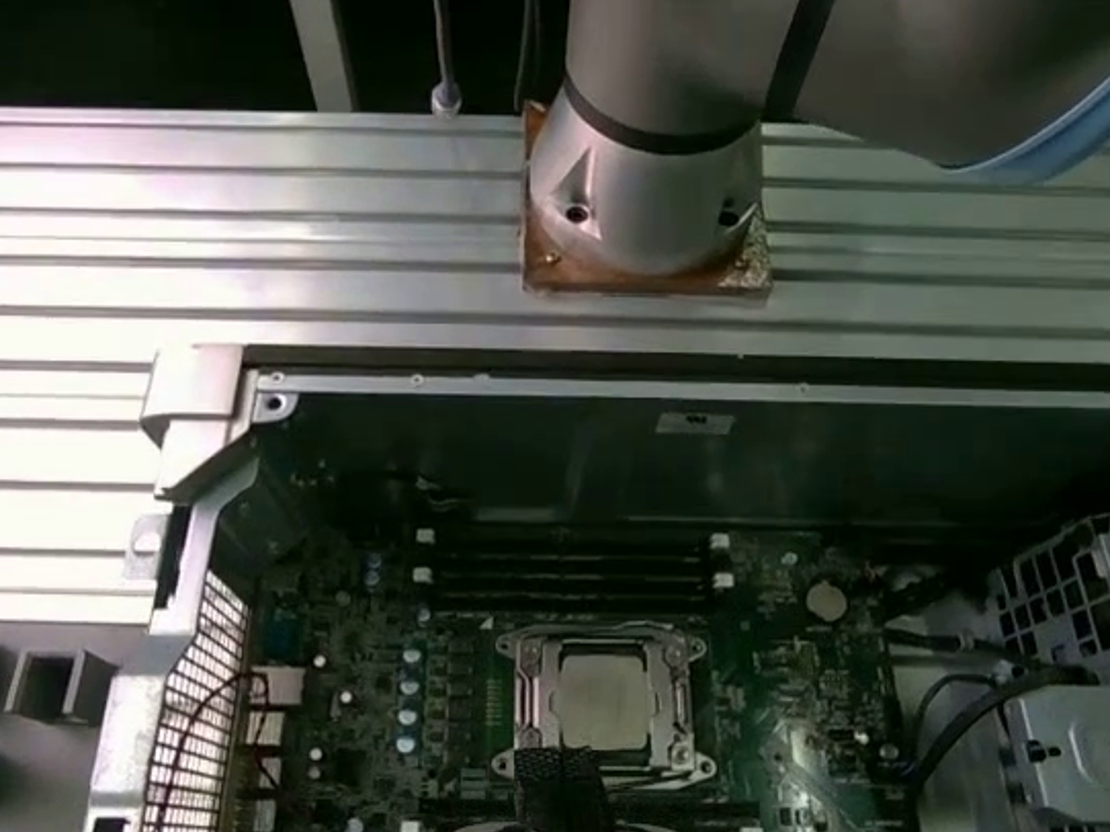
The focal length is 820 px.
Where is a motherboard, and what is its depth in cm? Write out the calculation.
Pixel: (711, 660)
Opposite edges: (257, 688), (898, 710)
Span in the image = sqrt((898 - 257)^2 + (710 - 688)^2) = 641 px
Actual span ≈ 30.0 cm
Distance from the camera = focal length * actual span / span in the image = 820 * 30.0 / 641 = 38.4 cm
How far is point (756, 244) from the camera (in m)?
0.519
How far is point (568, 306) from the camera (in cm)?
51.2
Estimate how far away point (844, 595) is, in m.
0.411
